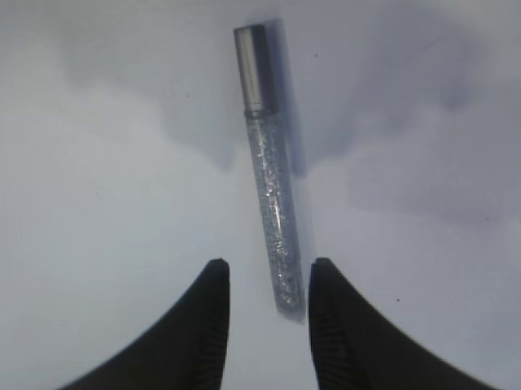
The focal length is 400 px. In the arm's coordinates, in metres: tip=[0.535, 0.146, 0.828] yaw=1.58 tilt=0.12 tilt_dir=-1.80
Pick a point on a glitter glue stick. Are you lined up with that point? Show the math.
Glitter glue stick: pixel (269, 178)
Spot straight below the gripper: (280, 216)
Error right in the image ≈ -0.006 m
Error up in the image ≈ 0.017 m
Image right, in the arm's axes = (cos(yaw), sin(yaw)) = (cos(1.58), sin(1.58)) = (-0.009, 1.000)
Image up, in the arm's axes = (-sin(yaw), cos(yaw)) = (-1.000, -0.009)
Move = error right · image right + error up · image up = -0.006 · (-0.009, 1.000) + 0.017 · (-1.000, -0.009) = (-0.017, -0.006) m
New position = tip + move = (0.535, 0.146) + (-0.017, -0.006) = (0.518, 0.140) m
Distance to move = √((-0.017)² + (-0.006)²) = 0.018 m
Lined up (within 0.02 m)? 0.018 < 0.02, so yes
